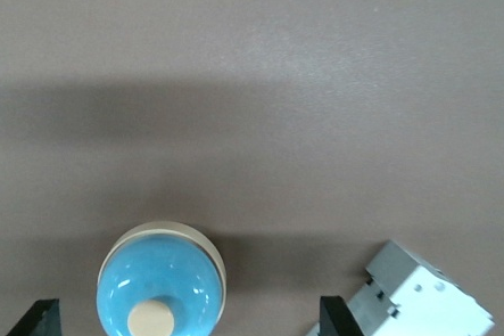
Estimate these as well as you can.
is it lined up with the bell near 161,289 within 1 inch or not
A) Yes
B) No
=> A
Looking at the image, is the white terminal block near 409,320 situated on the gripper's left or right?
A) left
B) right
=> B
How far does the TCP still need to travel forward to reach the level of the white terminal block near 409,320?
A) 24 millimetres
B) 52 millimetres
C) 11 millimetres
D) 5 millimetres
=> A
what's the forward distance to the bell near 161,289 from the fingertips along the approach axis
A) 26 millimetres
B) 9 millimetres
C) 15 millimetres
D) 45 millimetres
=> A
